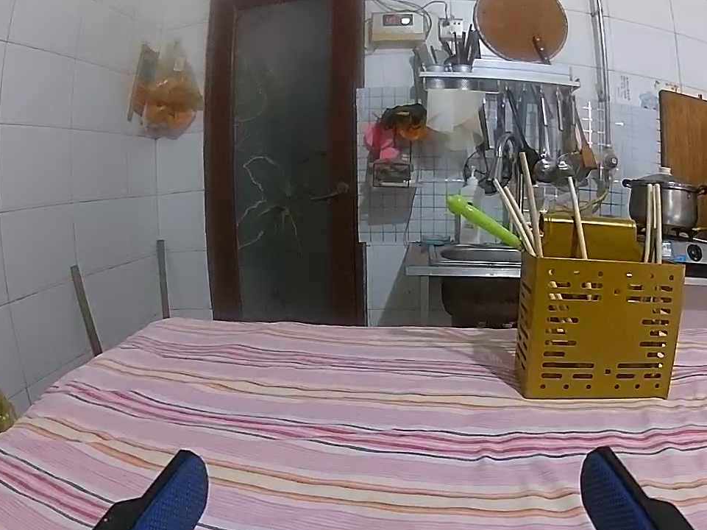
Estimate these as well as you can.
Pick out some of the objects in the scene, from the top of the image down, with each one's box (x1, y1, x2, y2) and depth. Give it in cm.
- yellow plastic bag: [143, 40, 203, 137], 147.3 cm
- green plastic handle utensil: [447, 194, 522, 250], 40.5 cm

